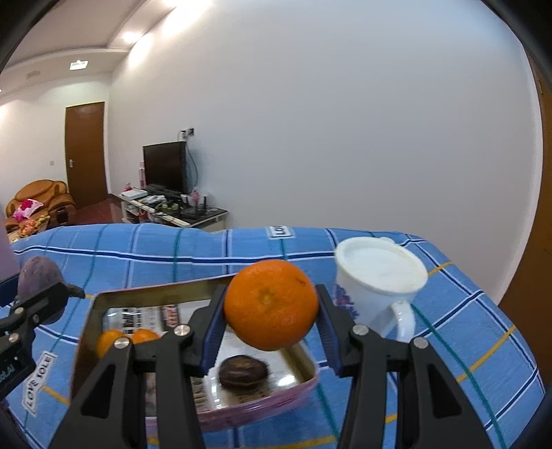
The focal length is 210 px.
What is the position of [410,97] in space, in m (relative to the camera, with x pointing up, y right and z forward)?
(0.661, 0.669, 0.673)

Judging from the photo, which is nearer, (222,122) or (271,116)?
(271,116)

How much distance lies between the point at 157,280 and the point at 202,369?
23.3 centimetres

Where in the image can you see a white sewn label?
(39,383)

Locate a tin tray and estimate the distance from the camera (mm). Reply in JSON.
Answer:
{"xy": [304, 359], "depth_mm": 148}

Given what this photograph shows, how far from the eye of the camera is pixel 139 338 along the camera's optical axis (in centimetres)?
15.0

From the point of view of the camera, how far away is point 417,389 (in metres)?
0.040

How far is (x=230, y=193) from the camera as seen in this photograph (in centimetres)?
151.3

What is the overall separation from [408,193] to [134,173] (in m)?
3.097

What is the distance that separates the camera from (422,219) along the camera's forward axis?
84.5cm

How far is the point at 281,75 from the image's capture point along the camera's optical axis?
39.23 inches

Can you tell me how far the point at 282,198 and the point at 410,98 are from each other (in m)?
0.949

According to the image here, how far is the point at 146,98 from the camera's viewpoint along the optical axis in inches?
71.85

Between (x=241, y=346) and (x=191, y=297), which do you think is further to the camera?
(x=191, y=297)

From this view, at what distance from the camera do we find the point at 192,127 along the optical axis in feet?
5.013

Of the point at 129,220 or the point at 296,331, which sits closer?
the point at 296,331

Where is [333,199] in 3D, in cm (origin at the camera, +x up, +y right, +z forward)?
(20.2, 35.0, 110.1)

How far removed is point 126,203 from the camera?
6.606ft

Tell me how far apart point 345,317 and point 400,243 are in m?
0.292

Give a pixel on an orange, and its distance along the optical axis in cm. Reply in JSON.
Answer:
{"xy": [271, 304], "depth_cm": 8.7}

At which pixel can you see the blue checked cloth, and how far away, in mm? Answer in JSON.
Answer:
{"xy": [155, 249], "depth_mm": 275}

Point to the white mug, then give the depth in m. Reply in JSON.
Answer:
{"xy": [376, 287], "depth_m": 0.148}
